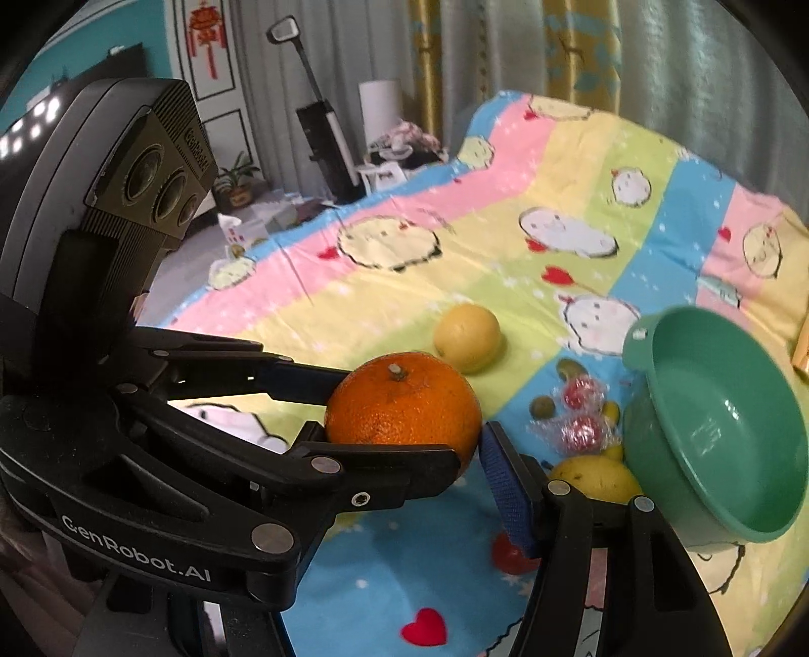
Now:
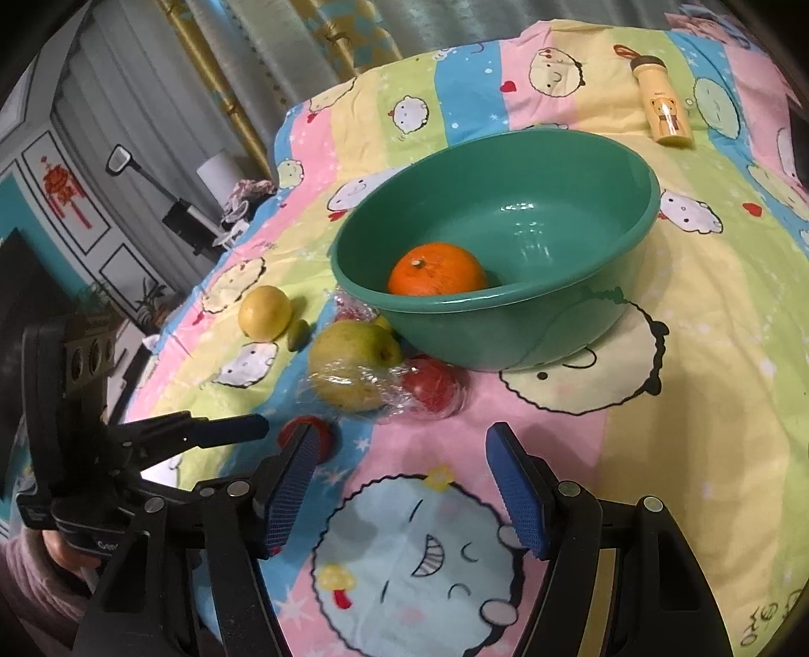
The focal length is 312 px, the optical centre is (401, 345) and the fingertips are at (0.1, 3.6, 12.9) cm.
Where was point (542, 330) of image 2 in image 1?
[716, 541]
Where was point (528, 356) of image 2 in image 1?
[702, 545]
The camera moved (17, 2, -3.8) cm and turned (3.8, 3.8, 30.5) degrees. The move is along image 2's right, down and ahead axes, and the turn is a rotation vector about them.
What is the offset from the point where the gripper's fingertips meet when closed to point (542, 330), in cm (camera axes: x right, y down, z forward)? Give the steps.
Same point in image 1: (716, 541)
Lens distortion: too large to triangulate
Depth ≈ 12.1 cm
Right of the camera ≈ 5.9 cm
Down from the camera ≈ -0.6 cm
Offset = (right, down, depth) - fingertips = (5.9, -0.6, 12.1) - (0.1, 3.6, 12.9) = (5.8, -4.2, -0.8) cm
Between the fingers? no
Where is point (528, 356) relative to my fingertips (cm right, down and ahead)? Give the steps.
Same point in image 1: (702, 545)
Lens distortion: too large to triangulate
Depth ≈ 13.9 cm
Right of the camera ≈ 6.0 cm
Down from the camera ≈ 0.5 cm
Offset = (right, down, depth) - fingertips = (6.0, 0.5, 13.9) - (0.1, 3.6, 12.9) = (5.9, -3.1, 1.0) cm
Between the fingers? no
